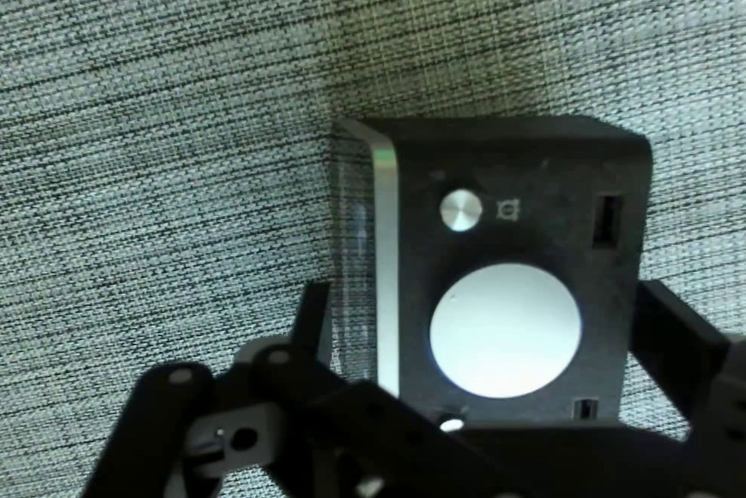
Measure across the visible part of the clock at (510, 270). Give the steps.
Physical size ≈ 6.8 cm
Edge pixels: (375, 272), (637, 269)
Size in the image = √((637 − 375)² + (272 − 269)²) = 262 px
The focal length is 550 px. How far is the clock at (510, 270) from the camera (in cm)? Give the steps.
Distance from the camera = focal length × physical size / size in the image = 550 × 6.8 / 262 = 14.3 cm
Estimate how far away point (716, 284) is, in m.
0.217
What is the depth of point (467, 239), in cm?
14.2
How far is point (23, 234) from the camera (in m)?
0.208
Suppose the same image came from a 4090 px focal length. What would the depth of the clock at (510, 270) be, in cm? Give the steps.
Distance from the camera = focal length × physical size / size in the image = 4090 × 6.8 / 262 = 106.2 cm
